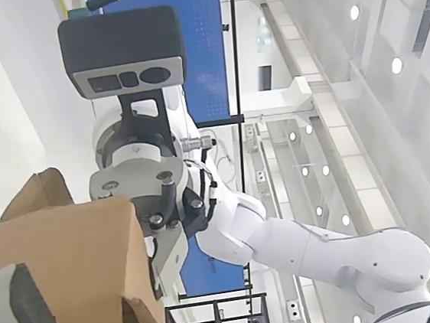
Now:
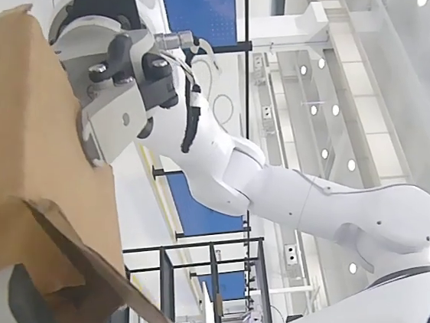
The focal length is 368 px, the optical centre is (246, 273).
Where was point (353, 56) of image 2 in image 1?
[338, 121]
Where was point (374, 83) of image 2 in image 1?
[360, 144]
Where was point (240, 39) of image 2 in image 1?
[233, 113]
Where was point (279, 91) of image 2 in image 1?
[271, 156]
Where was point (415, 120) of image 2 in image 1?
[402, 174]
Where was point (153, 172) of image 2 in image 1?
hidden
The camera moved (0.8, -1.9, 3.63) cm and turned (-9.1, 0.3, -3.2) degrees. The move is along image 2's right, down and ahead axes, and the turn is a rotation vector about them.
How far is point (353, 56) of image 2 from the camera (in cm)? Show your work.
Same point in image 1: (338, 121)
Lens distortion: too large to triangulate
Depth ≈ 571.2 cm
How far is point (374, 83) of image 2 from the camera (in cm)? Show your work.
Same point in image 1: (360, 144)
Lens distortion: small
Without the rotation = (360, 144) rotated by (9.1, -0.3, 3.2) degrees = (375, 81)
Disparity in y = 81 − 83 = -2 px, too small to triangulate
Depth ≈ 553.6 cm
